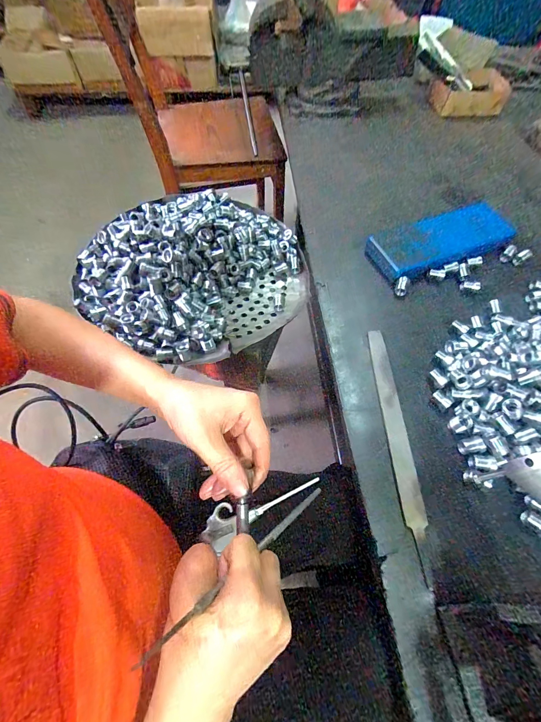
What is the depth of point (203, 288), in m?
0.493
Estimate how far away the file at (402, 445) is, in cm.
39.3
